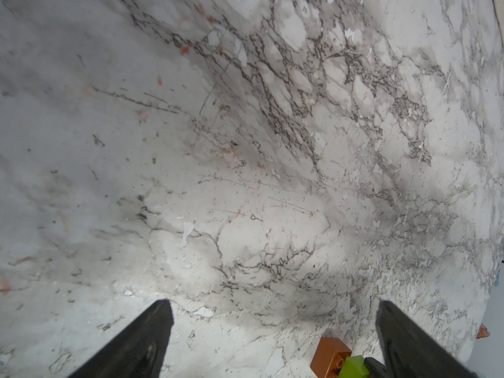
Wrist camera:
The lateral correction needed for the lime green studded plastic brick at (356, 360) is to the right.
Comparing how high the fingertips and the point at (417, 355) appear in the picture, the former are higher.
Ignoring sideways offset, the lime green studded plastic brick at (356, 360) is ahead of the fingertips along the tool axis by 2 inches.
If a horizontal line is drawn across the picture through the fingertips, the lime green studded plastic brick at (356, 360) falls below it.
